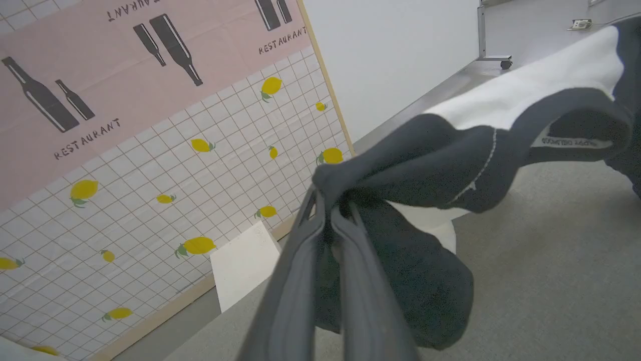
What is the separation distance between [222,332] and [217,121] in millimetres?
572

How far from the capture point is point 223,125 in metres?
0.77

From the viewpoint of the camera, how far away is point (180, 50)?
2.135 feet

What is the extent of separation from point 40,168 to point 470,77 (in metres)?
2.00

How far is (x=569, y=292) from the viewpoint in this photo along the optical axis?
10.95 inches

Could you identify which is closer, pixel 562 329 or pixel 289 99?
pixel 562 329

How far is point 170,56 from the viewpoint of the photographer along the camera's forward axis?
2.114ft

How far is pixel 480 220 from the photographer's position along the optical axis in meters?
0.39

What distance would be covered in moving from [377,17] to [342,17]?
7.74 inches

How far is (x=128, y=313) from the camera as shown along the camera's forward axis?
0.84 meters

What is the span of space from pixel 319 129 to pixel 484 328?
77.9cm

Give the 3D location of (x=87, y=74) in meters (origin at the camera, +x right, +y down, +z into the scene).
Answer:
(-0.555, -0.234, 0.572)

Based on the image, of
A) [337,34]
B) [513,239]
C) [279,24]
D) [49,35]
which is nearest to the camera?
[513,239]

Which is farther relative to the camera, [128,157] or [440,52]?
[440,52]

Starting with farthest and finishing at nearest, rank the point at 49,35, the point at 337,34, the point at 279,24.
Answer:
the point at 337,34
the point at 279,24
the point at 49,35

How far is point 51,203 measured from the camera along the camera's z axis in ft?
2.04

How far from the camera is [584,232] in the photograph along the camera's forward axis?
32.0 cm

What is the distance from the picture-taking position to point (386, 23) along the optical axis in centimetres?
114.5

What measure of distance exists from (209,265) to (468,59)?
182.0cm

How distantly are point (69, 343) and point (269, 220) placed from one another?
2.557 ft

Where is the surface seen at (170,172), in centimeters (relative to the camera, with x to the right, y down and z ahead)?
(-44.7, 0.1, 74.5)

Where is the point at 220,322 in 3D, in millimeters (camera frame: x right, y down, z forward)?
(-176, 273, 439)

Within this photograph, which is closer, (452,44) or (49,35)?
(49,35)
